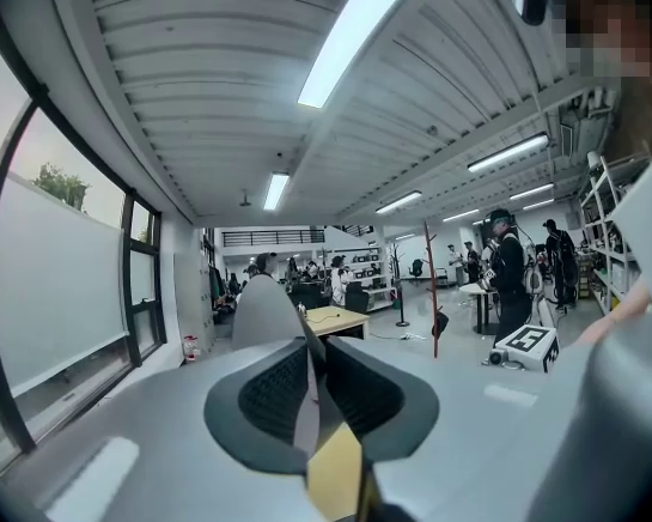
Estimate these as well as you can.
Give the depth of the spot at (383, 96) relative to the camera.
1.32 m

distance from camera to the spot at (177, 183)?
2.21 m

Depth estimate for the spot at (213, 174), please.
2.23 m

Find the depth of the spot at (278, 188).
2.29 m

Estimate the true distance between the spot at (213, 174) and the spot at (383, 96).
2.44 m

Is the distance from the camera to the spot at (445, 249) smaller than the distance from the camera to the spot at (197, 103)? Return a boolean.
false

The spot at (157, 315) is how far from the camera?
2.21 m

